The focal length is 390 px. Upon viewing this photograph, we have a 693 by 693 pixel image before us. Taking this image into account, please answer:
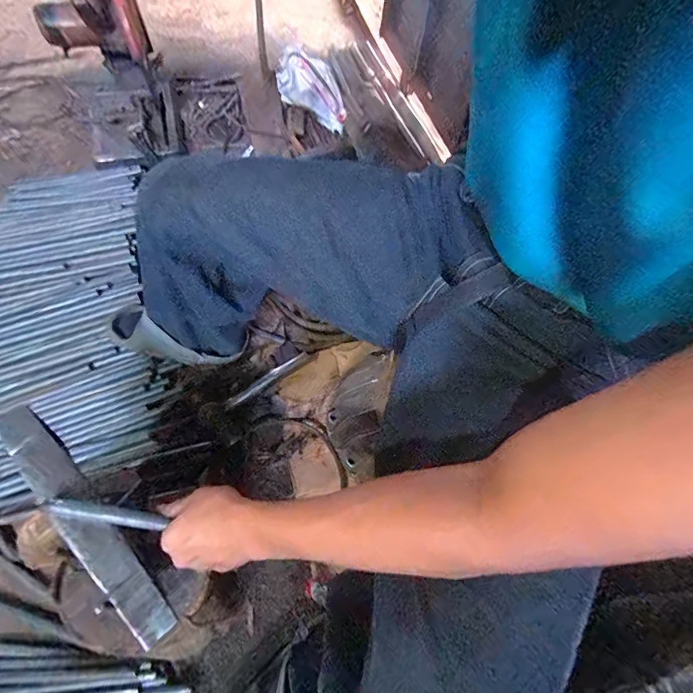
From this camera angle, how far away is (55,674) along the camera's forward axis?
58.7 cm

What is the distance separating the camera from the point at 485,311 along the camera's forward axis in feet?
1.25

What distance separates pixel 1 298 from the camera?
0.81m

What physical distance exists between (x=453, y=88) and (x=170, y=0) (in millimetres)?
1628

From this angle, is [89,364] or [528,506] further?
[89,364]

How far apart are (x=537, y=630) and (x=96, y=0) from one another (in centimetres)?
149.0

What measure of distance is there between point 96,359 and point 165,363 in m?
0.13

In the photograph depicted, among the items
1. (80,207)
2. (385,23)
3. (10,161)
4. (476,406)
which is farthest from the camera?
(385,23)

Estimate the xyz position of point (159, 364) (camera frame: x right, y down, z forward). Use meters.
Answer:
(-0.399, 0.038, 0.833)

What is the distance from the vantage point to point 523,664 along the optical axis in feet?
0.88

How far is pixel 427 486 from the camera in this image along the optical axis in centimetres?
27.4

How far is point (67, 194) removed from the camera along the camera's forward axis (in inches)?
40.70

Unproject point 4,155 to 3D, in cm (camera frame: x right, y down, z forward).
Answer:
(-108.0, -60.3, 123.2)

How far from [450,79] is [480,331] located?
1216 millimetres

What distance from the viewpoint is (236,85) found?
1.48m

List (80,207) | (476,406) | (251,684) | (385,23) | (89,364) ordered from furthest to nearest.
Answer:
(385,23), (80,207), (89,364), (251,684), (476,406)

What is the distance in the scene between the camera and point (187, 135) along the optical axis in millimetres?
1310

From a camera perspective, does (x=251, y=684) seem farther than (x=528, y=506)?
Yes

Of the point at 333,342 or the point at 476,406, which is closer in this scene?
the point at 476,406

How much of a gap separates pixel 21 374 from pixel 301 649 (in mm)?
728

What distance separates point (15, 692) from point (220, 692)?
0.970 feet

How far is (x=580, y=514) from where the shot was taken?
204mm

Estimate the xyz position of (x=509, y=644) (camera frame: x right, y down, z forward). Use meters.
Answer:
(0.118, 0.215, 0.281)
